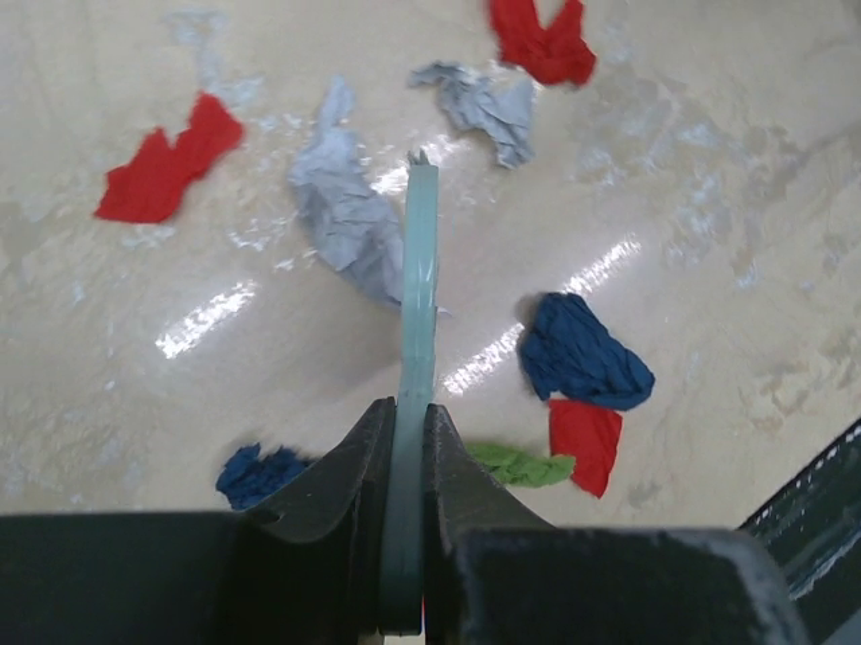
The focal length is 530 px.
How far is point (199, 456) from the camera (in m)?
0.296
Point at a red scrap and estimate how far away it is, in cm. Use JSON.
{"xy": [554, 54], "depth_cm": 30.7}
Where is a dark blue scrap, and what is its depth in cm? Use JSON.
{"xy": [572, 356], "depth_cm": 31.4}
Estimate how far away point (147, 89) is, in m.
0.275
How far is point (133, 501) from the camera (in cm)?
29.1
